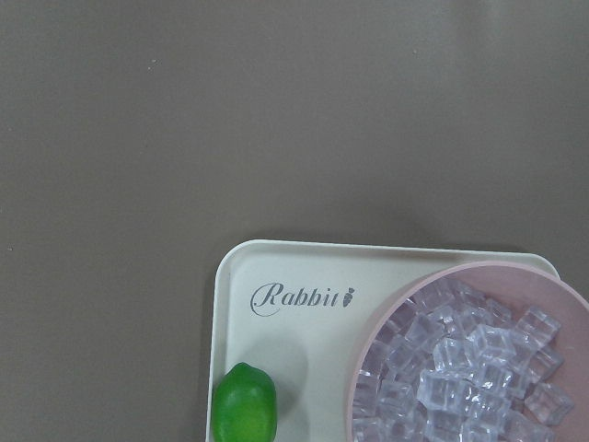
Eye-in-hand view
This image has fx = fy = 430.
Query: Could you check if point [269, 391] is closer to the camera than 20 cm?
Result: no
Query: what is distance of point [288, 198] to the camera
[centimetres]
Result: 35.7
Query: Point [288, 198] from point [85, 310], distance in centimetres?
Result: 18.2
